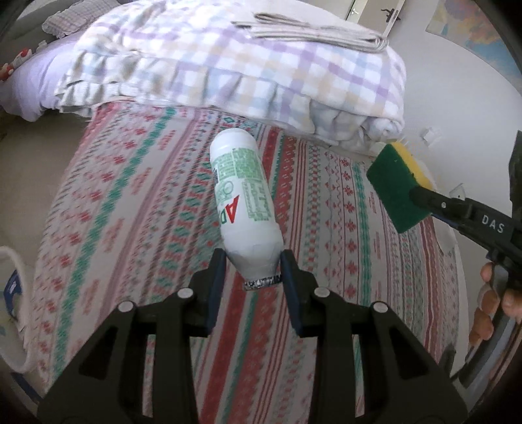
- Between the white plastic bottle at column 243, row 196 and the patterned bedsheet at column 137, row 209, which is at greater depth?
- I'd go with the patterned bedsheet.
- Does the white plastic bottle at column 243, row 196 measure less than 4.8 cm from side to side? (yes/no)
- yes
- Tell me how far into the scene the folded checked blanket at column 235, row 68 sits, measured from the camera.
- The depth is 0.212 m.
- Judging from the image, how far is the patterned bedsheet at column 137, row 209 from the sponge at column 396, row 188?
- About 0.273 m, straight-line.
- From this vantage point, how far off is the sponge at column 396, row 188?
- Roughly 0.170 m.
